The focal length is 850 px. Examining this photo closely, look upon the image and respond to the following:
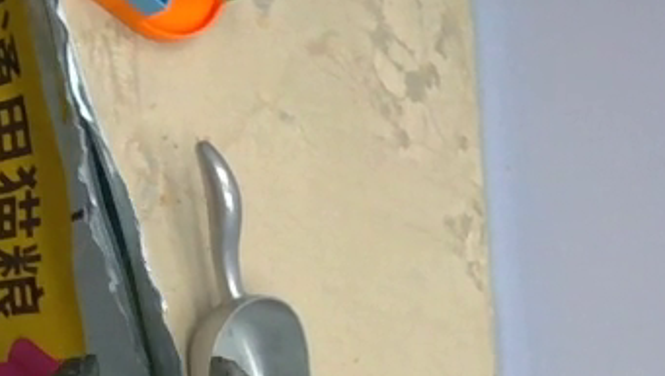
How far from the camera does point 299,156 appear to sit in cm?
59.9

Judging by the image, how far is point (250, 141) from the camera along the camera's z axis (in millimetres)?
566

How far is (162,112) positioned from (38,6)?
34.7cm

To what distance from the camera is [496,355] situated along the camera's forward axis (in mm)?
752

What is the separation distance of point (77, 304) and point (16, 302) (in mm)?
18

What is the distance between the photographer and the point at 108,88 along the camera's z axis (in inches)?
19.10

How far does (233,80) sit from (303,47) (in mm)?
76

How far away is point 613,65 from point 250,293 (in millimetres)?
362

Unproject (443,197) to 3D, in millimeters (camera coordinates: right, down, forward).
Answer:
(85, 9, 720)

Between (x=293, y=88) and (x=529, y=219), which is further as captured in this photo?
(x=529, y=219)

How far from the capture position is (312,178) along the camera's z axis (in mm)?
608

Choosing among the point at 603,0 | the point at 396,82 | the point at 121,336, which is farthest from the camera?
the point at 603,0

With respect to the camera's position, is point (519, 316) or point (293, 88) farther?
point (519, 316)

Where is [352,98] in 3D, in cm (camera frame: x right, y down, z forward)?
(1.1, -6.5, 64.9)

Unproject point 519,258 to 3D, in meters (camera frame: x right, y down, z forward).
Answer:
(0.156, 0.062, 0.772)

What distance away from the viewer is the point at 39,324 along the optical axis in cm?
17.7

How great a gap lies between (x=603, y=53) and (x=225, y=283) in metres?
0.397

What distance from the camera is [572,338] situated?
29.24 inches

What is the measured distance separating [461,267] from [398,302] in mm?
88

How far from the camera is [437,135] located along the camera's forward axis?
72.3cm

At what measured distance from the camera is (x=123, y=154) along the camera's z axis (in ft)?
1.603

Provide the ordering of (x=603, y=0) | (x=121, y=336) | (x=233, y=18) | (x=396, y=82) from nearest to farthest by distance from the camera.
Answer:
(x=121, y=336) < (x=233, y=18) < (x=396, y=82) < (x=603, y=0)
